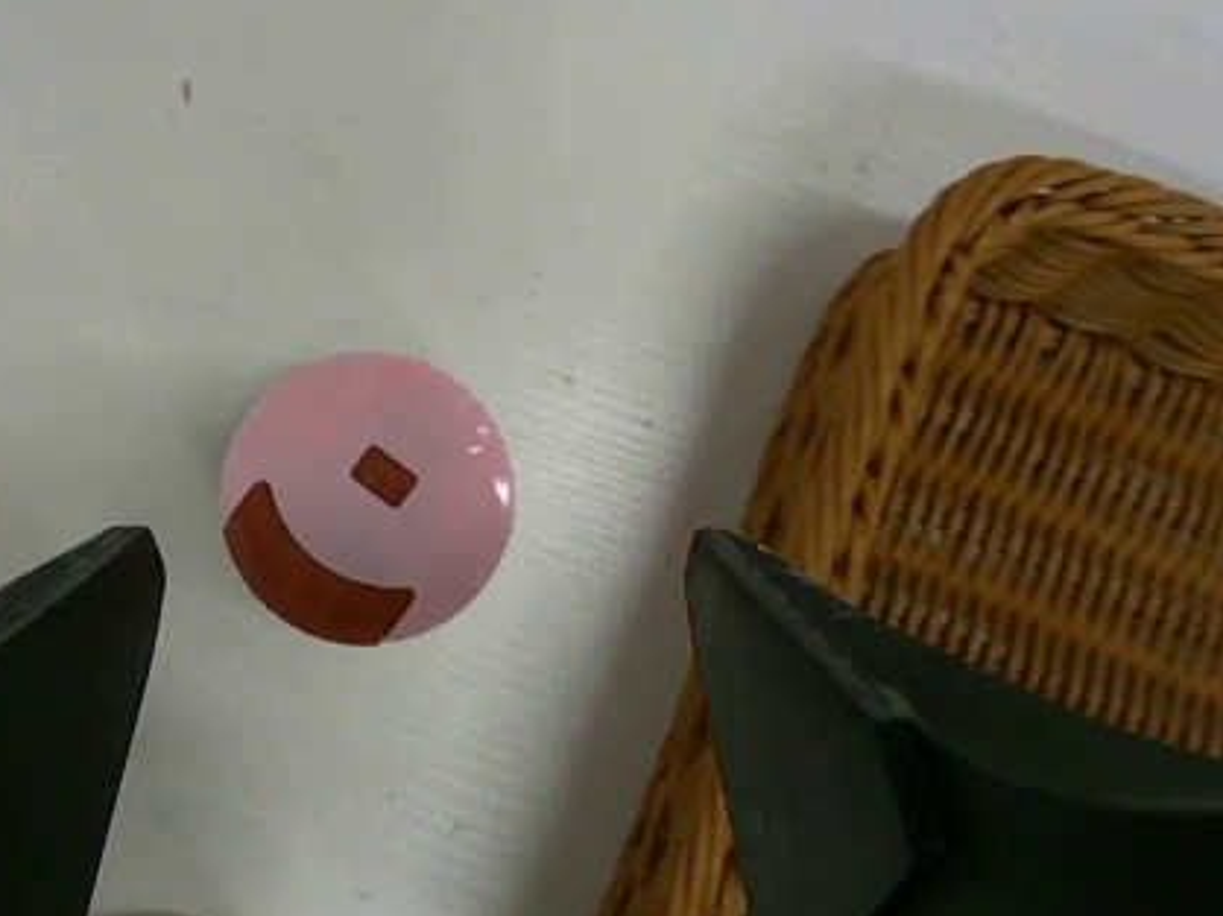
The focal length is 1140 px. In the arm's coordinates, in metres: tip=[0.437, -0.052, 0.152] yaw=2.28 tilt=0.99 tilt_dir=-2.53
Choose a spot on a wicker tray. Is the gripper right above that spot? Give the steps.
Wicker tray: pixel (1092, 443)
Where the gripper would land: (399, 554)
Error right in the picture ≈ 0.190 m
Error up in the picture ≈ 0.028 m
Picture right, in the arm's axes = (cos(yaw), sin(yaw)) = (cos(2.28), sin(2.28)) = (-0.651, 0.759)
Picture up, in the arm's axes = (-sin(yaw), cos(yaw)) = (-0.759, -0.651)
Move = error right × picture right + error up × picture up = 0.190 × (-0.651, 0.759) + 0.028 × (-0.759, -0.651) = (-0.145, 0.126) m
New position = tip + move = (0.437, -0.052) + (-0.145, 0.126) = (0.292, 0.074) m
Distance to move = √((-0.145)² + 0.126²) = 0.192 m
Lined up (within 0.02 m)? 0.192 ≥ 0.02, so no
